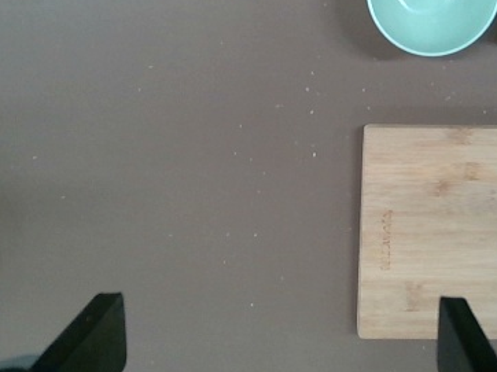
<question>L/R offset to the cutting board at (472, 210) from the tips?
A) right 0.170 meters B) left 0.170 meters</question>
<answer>A)</answer>
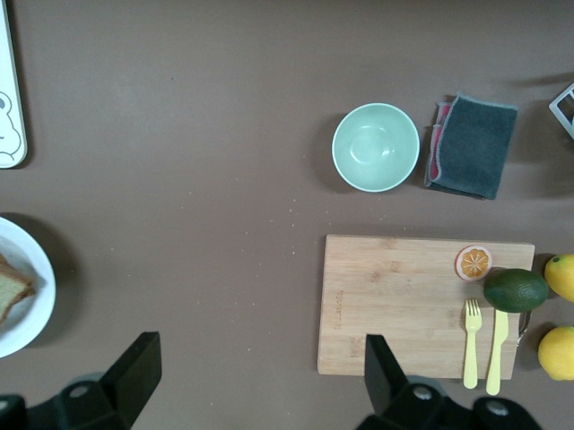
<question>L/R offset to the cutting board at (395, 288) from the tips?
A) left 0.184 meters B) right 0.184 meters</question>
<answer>B)</answer>
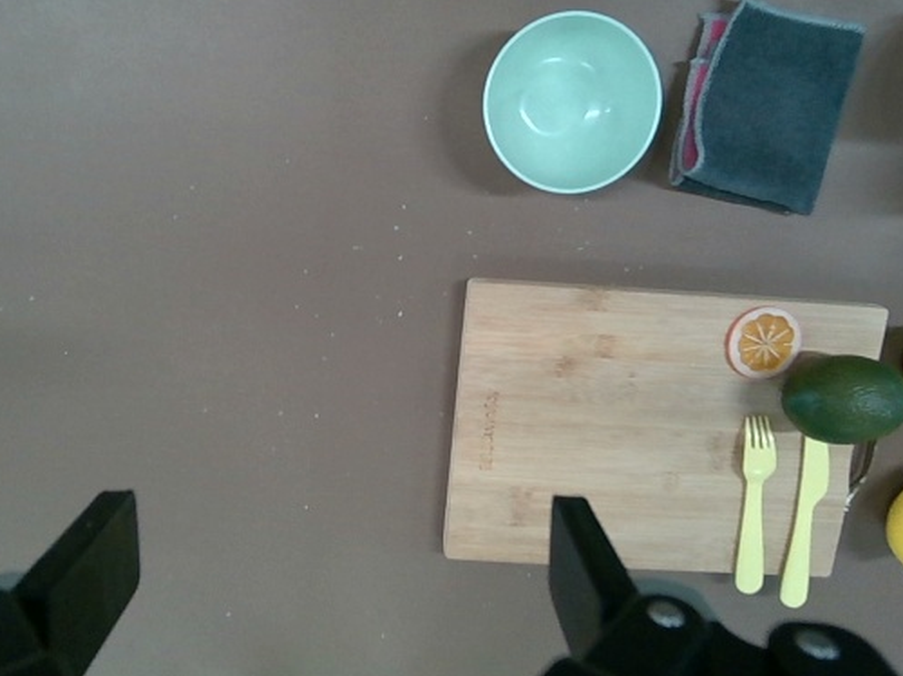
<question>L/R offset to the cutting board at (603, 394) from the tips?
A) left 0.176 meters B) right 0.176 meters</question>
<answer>B)</answer>
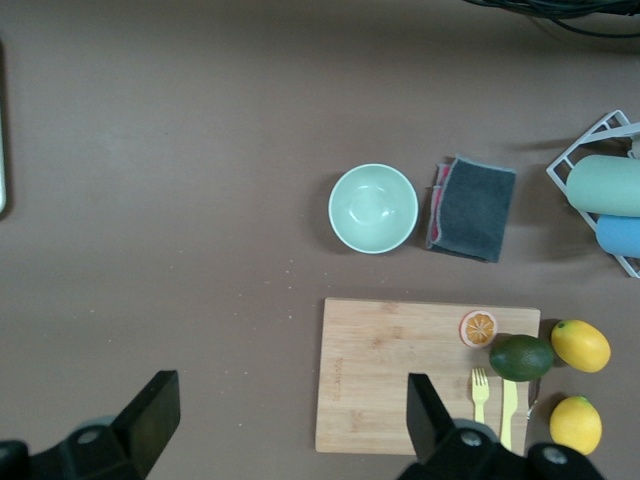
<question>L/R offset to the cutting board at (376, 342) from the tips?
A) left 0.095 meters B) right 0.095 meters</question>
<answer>B)</answer>
